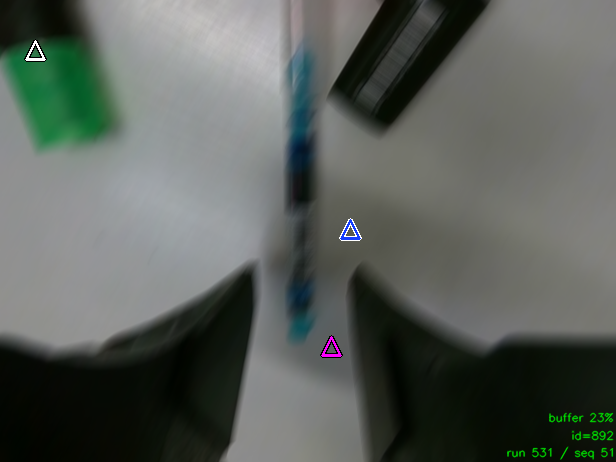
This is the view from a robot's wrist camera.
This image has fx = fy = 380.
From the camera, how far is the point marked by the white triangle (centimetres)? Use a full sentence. In camera coordinates, the point marked by the white triangle has a depth of 12.2 centimeters.
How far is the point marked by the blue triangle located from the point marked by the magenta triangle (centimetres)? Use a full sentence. The direct distance between the point marked by the blue triangle and the point marked by the magenta triangle works out to 5.7 centimeters.
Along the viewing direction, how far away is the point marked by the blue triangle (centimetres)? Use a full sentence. Seen from the camera, the point marked by the blue triangle lies at a depth of 15.0 centimeters.
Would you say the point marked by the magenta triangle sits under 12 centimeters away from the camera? nope
